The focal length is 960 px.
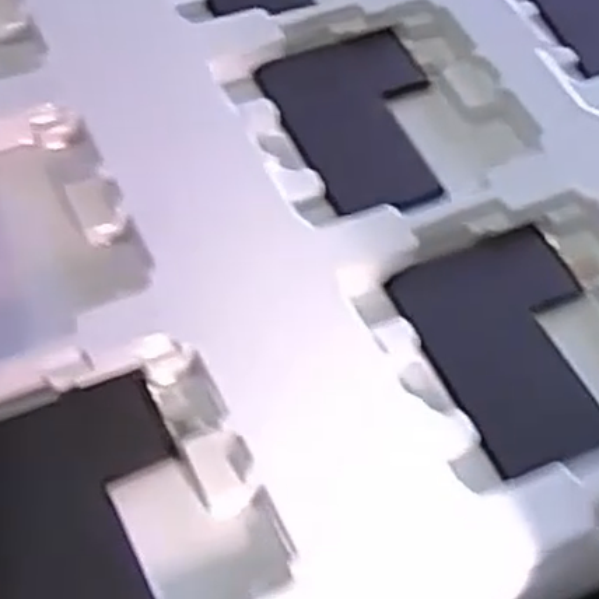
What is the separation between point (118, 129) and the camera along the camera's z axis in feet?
1.05

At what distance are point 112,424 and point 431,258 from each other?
112 mm

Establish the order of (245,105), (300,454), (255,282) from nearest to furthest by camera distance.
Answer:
(300,454)
(255,282)
(245,105)

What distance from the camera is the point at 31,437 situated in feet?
0.87

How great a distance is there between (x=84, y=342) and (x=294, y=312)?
6.1 cm

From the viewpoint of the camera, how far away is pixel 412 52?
1.198ft

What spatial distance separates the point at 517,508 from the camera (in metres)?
0.25

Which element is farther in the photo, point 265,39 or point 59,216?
point 265,39

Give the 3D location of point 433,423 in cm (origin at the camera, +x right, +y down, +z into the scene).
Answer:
(3.8, 3.5, 26.8)

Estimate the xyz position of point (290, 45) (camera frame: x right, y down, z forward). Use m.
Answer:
(-0.003, -0.090, 0.354)

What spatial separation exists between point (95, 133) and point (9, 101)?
3.2 cm

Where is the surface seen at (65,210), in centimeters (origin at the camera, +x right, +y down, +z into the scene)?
(-7.5, -2.8, 31.1)

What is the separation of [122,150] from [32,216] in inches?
1.41

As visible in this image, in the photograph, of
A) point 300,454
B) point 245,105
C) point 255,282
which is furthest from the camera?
point 245,105

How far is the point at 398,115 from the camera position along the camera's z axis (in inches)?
13.65

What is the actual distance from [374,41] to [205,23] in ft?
0.20

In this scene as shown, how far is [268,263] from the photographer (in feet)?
0.96

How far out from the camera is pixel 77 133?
328 millimetres

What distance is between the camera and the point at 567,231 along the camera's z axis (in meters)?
0.32

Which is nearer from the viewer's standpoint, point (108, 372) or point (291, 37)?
point (108, 372)

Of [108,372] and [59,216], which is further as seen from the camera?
[59,216]

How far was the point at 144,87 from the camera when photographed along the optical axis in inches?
13.08

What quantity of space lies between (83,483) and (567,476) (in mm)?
131
